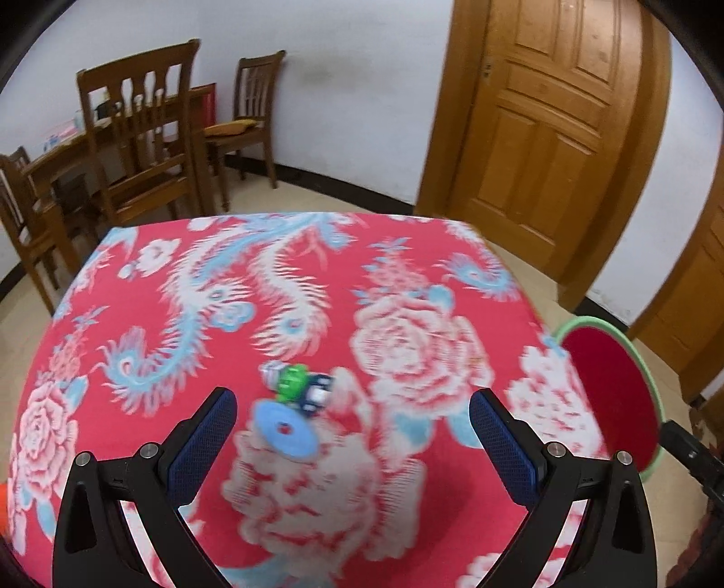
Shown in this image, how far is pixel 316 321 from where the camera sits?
22.6cm

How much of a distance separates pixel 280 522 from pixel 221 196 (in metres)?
1.625

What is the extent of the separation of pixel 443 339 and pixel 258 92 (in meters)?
1.788

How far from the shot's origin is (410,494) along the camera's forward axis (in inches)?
5.52

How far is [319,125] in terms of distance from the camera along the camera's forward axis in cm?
132.9

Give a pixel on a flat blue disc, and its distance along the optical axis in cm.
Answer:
[283,430], 15.9 cm

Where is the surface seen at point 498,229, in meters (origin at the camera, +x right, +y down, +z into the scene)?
(0.792, -0.447, 1.369)

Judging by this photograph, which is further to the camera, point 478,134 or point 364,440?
point 478,134

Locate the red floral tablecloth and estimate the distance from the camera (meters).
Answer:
(136,326), 0.198 meters

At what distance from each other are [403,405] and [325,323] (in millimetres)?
91

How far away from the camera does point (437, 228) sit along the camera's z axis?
14.15 inches

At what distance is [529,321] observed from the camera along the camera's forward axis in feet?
0.825

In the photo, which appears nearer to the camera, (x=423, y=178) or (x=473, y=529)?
(x=473, y=529)

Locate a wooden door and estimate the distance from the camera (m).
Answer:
(543, 113), 0.850 m

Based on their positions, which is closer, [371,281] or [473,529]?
[473,529]

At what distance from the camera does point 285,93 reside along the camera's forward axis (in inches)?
50.02

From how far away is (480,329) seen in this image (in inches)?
9.42

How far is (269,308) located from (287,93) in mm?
1691

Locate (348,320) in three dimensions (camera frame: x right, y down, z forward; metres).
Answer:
(-0.006, 0.008, 0.232)

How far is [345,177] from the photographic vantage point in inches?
58.11
